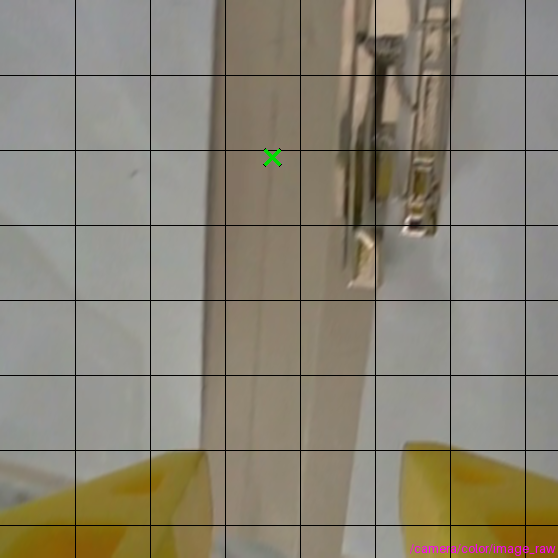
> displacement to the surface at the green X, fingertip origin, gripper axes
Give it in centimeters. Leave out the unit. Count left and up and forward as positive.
[+0.9, +0.4, +12.5]
